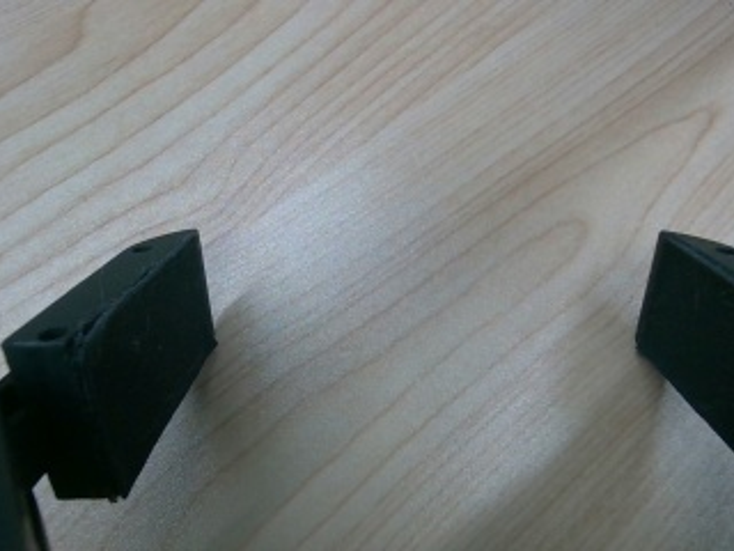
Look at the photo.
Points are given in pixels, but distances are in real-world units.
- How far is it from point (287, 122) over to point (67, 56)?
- Roughly 62 mm.
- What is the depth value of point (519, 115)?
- About 119 mm from the camera.
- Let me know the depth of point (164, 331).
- It's roughly 71 mm from the lens.
